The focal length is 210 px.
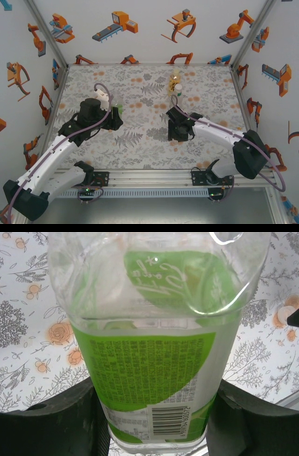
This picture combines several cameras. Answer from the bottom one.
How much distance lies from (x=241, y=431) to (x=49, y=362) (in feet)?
0.914

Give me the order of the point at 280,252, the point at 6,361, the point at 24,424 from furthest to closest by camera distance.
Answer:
the point at 280,252 → the point at 6,361 → the point at 24,424

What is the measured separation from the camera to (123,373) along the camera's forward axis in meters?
0.071

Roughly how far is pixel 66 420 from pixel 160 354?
1.49 inches

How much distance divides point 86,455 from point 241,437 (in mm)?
60

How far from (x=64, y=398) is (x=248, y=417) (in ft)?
0.223

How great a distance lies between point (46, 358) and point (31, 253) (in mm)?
142

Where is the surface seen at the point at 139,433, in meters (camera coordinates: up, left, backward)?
(-0.041, 0.005, -0.098)

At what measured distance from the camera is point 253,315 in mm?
362

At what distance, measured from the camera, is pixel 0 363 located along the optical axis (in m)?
0.279

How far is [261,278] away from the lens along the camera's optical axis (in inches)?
14.37

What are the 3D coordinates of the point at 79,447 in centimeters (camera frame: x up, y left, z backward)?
(-3.9, 2.6, -8.0)

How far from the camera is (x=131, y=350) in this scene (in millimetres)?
64

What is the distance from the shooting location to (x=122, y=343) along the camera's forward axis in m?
0.063

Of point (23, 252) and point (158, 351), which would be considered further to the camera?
point (23, 252)

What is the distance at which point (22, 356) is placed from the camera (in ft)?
0.933

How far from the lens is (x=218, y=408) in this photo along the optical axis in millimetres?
93

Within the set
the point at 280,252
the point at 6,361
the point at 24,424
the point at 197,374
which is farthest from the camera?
the point at 280,252

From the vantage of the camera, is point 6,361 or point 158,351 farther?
point 6,361

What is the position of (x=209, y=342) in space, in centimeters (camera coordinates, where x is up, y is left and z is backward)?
(0.1, -1.8, -6.3)

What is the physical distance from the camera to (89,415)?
9.0cm

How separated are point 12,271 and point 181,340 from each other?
0.306m

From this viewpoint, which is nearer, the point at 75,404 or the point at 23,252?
the point at 75,404
